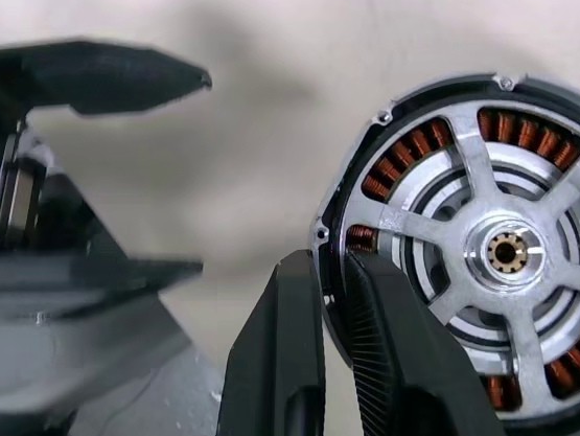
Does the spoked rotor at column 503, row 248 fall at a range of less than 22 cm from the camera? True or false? true
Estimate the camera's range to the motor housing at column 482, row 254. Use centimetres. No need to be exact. 9 cm
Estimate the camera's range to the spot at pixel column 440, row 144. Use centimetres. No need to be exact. 10 cm
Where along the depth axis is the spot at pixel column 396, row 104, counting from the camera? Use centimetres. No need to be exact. 10 cm
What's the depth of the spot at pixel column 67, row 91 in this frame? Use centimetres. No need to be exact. 12 cm
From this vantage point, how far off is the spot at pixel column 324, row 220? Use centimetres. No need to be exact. 10 cm
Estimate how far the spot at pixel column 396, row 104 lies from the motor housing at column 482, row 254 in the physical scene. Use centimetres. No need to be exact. 4 cm
